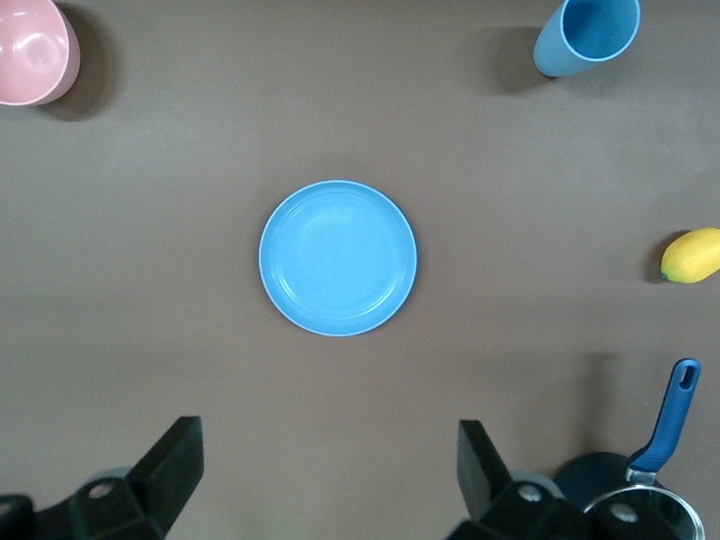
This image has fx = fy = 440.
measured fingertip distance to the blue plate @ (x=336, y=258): 16.2 inches.
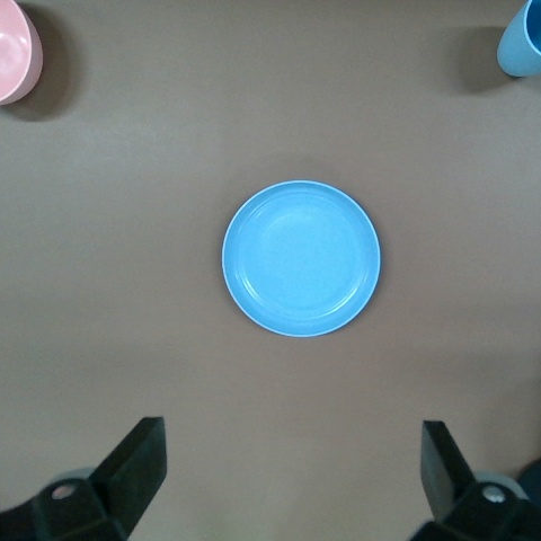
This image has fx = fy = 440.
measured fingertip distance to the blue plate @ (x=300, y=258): 16.2 inches.
